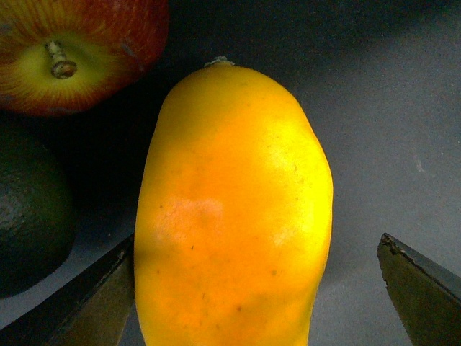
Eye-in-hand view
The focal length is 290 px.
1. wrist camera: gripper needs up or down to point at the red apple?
Up
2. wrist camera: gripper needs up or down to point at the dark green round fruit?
Up
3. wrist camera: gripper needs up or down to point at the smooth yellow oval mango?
Up
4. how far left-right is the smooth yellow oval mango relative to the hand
Left by 8 millimeters
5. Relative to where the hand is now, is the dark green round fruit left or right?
Left
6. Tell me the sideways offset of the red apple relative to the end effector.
Left by 51 millimeters
